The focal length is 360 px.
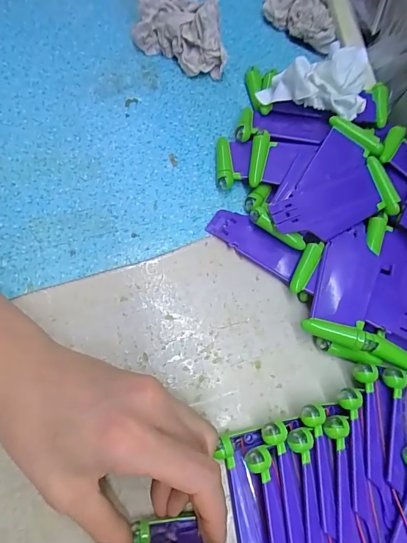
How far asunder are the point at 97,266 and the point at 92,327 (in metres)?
0.042

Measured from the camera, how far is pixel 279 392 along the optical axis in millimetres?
237

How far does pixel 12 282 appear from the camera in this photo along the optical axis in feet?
0.806

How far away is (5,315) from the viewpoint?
0.204 metres

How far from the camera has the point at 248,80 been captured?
30.7cm

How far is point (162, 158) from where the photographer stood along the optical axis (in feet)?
0.937

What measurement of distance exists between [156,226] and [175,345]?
88 mm

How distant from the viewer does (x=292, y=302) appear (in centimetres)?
25.6

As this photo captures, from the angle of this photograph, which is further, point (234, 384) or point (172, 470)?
point (234, 384)

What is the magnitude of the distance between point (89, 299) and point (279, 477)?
160mm

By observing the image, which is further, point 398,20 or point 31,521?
point 398,20

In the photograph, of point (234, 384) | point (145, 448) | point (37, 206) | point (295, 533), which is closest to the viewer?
point (145, 448)

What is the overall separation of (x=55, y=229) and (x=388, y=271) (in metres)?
0.235

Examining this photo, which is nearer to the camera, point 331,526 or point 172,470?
point 172,470

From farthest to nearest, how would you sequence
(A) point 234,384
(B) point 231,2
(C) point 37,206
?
(B) point 231,2
(C) point 37,206
(A) point 234,384

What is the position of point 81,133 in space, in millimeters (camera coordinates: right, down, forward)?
(-96, -109, 287)

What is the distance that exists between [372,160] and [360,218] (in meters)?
0.046

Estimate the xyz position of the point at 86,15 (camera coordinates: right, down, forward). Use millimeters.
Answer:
(-104, -228, 325)

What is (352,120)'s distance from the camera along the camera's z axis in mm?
270

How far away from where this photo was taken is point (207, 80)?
310 millimetres

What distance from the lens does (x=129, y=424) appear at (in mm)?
168

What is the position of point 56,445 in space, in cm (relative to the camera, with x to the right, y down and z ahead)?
(-7.1, 8.4, 17.5)

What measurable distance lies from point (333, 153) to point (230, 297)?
0.416 feet
